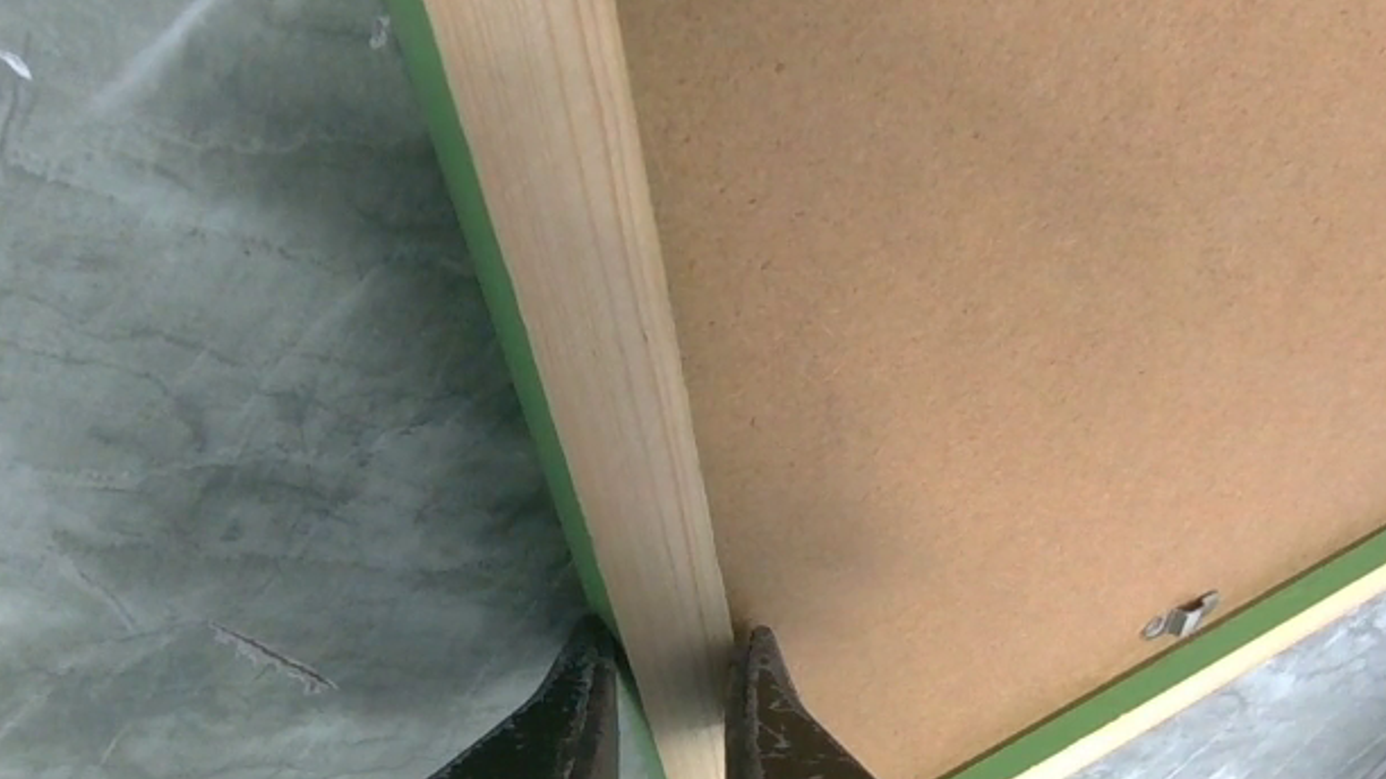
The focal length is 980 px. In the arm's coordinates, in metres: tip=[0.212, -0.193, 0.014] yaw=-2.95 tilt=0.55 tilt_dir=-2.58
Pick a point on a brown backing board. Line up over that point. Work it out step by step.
Brown backing board: at (1160, 259)
Where the gripper would land: (663, 603)
Offset right in the picture ≈ 0.077 m
Offset up in the picture ≈ 0.048 m
Picture right, in the arm's axes = (cos(yaw), sin(yaw)) = (cos(-2.95), sin(-2.95)) = (-0.982, -0.190)
Picture up, in the arm's axes = (-sin(yaw), cos(yaw)) = (0.190, -0.982)
Move = offset right × picture right + offset up × picture up = 0.077 × (-0.982, -0.190) + 0.048 × (0.190, -0.982) = (-0.066, -0.062) m
New position = tip + move = (0.212, -0.193) + (-0.066, -0.062) = (0.146, -0.255) m
Distance to move = √((-0.066)² + (-0.062)²) = 0.091 m
Lined up before the move (within 0.02 m)? 0.091 ≥ 0.02, so no
